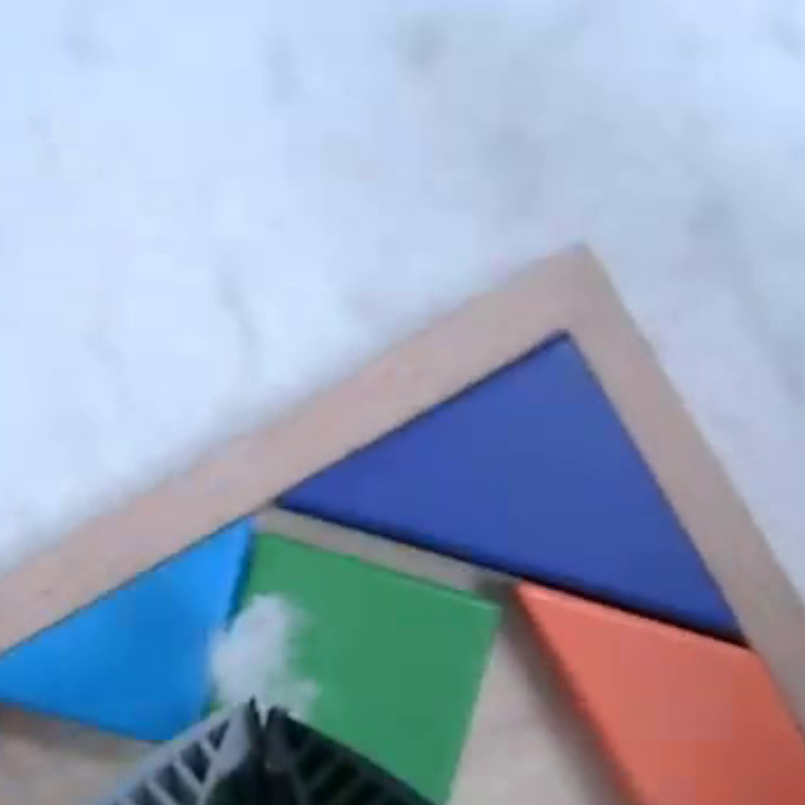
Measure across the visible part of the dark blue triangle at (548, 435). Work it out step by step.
Actual span ≈ 3.3 cm
Edge pixels: (509, 573), (574, 344)
Apparent span = √((574 - 509)² + (573 - 344)²) = 238 px
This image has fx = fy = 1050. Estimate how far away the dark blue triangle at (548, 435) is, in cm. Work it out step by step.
Distance from the camera = focal length × actual span / apparent span = 1050 × 3.3 / 238 = 14.6 cm
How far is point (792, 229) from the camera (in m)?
0.15
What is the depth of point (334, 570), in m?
0.14
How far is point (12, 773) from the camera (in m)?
0.14
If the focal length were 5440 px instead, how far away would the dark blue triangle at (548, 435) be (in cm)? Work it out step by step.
Distance from the camera = focal length × actual span / apparent span = 5440 × 3.3 / 238 = 75.4 cm
